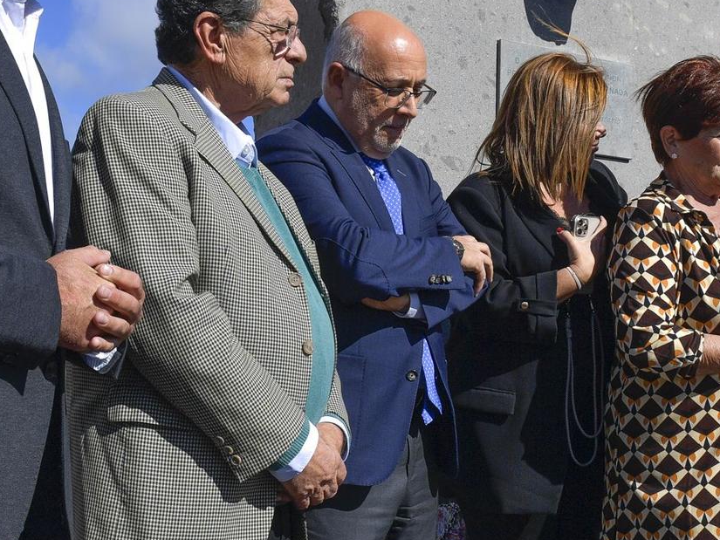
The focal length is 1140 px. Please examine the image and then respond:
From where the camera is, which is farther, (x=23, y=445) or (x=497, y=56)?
(x=497, y=56)

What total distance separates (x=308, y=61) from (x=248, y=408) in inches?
82.7

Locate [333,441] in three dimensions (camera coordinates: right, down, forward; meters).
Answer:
(-0.05, 0.32, 2.08)

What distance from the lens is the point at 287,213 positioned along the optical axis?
2.29 metres

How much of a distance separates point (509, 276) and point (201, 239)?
116 centimetres

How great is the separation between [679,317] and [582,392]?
356mm

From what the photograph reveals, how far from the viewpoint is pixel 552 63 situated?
3.04 m

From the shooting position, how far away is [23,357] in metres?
1.64

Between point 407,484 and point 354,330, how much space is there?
395 mm

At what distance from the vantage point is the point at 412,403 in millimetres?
2598

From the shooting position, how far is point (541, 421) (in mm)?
2891

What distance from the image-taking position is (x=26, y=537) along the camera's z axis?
1996mm

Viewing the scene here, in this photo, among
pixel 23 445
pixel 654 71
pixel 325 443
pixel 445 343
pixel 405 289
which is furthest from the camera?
pixel 654 71

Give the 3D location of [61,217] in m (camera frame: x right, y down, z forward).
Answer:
(-0.48, -0.08, 1.87)

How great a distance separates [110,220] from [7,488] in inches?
19.6

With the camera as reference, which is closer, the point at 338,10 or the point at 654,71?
the point at 338,10

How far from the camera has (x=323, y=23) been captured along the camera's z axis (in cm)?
358

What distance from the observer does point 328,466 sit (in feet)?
6.63

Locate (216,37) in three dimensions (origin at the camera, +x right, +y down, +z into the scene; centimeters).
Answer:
(-27, -45, 220)

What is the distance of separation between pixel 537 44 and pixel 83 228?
2341 millimetres

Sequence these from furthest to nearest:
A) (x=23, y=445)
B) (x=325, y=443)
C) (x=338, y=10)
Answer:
(x=338, y=10), (x=325, y=443), (x=23, y=445)

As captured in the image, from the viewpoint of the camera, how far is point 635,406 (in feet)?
9.26
